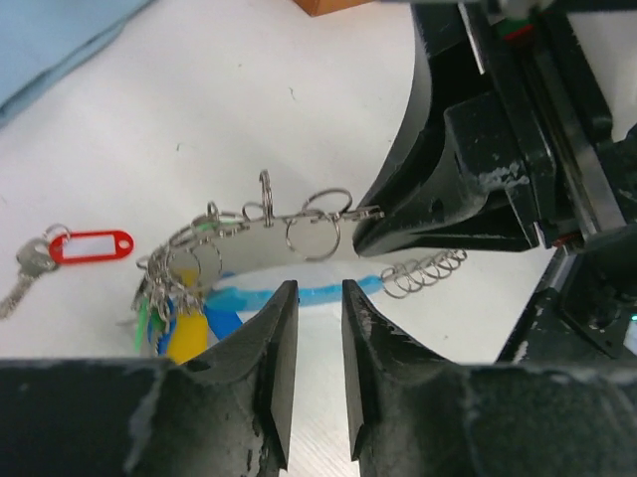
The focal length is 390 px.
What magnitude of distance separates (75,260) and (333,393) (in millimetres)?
188

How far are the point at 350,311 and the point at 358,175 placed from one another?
0.893 ft

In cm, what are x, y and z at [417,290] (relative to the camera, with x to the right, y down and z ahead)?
(7.8, 4.4, 32.6)

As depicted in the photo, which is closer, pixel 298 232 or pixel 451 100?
pixel 451 100

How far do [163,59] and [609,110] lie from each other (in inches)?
14.81

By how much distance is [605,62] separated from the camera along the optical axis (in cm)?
7.1

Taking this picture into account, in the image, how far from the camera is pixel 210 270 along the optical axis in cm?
18.5

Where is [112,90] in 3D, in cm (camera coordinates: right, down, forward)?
(-17.6, -12.2, 32.0)

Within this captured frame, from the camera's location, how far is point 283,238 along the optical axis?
6.55 inches

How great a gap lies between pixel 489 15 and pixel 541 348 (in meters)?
0.33

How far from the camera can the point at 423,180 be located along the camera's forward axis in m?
0.15

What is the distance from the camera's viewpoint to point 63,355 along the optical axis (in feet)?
0.72

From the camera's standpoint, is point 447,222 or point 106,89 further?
point 106,89

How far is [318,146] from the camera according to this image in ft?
1.21

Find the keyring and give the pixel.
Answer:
(267,198)

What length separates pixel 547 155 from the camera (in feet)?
0.25

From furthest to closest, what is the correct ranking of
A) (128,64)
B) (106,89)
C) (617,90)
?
(128,64)
(106,89)
(617,90)

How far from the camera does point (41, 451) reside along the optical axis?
0.03 meters
